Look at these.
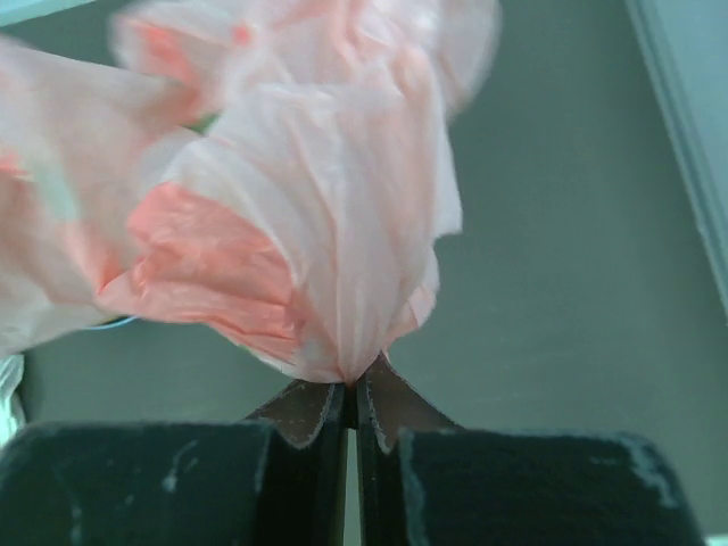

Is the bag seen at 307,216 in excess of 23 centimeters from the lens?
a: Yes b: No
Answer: b
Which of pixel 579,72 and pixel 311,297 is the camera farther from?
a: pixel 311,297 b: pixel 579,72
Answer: b
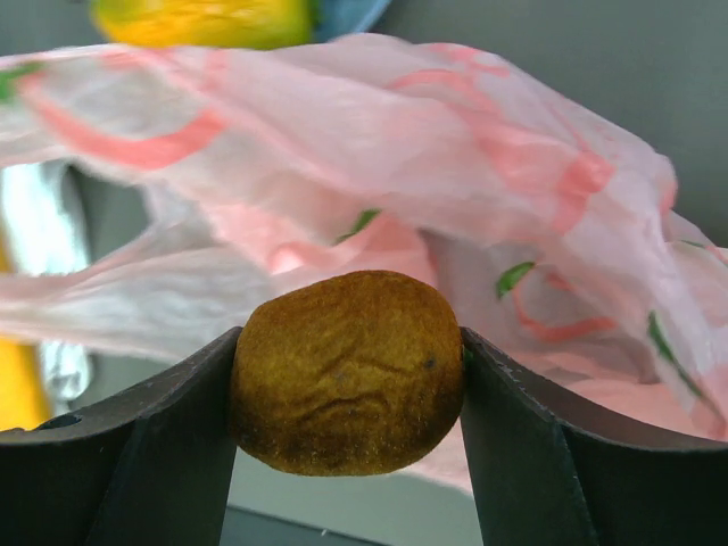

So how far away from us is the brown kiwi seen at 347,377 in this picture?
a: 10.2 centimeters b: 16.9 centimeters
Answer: a
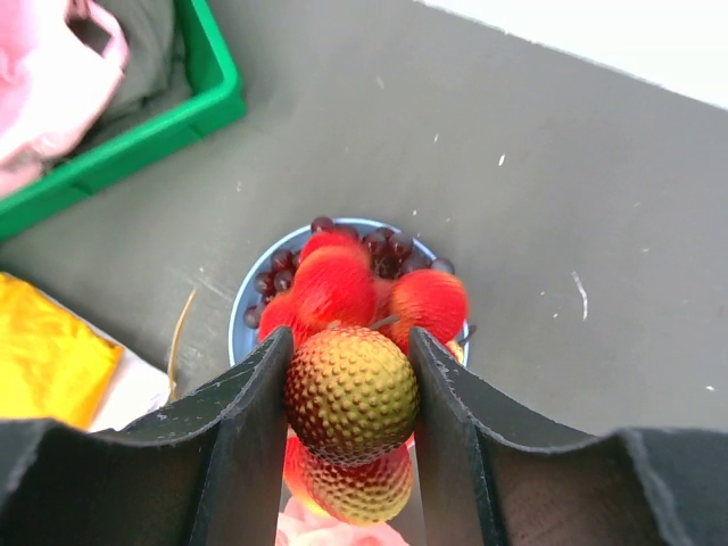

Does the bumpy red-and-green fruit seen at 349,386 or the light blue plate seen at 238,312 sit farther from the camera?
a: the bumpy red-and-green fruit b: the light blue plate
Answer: b
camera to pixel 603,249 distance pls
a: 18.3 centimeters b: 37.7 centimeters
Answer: b
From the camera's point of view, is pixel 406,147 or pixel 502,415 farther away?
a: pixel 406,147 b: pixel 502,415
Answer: a
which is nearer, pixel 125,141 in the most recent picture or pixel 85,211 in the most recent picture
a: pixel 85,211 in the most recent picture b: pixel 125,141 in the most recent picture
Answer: b
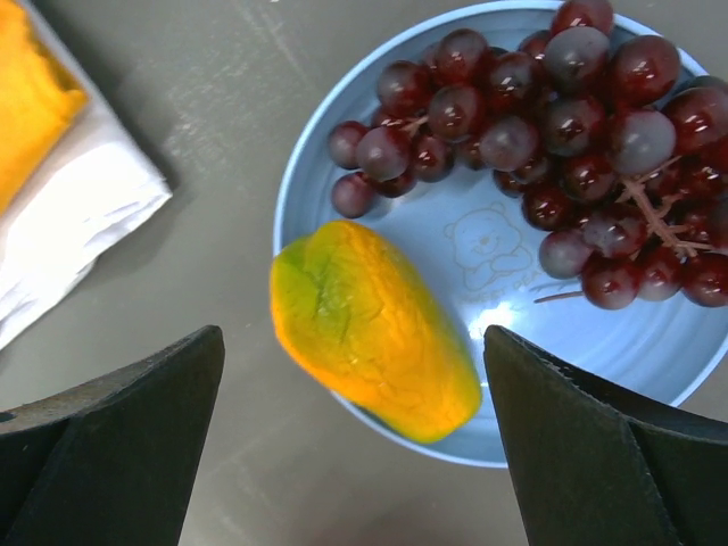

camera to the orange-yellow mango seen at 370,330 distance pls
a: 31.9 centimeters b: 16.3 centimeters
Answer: b
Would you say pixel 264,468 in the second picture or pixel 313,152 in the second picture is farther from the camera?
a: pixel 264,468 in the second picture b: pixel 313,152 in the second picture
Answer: a
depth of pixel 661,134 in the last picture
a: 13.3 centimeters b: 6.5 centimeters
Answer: a
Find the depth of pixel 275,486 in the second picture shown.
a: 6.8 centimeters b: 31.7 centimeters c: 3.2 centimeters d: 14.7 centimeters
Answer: b
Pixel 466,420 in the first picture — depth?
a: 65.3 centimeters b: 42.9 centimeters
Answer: b
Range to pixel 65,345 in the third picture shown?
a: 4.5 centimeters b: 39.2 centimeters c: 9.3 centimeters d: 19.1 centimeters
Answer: b
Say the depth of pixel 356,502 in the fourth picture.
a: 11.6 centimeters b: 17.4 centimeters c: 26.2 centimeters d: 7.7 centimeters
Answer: c
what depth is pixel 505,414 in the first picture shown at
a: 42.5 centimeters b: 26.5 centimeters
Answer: a
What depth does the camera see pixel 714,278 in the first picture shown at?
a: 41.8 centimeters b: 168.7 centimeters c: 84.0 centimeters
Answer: a
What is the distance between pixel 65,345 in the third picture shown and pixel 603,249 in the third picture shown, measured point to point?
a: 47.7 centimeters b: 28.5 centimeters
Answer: a
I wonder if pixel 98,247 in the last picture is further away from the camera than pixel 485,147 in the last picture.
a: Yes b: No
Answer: a
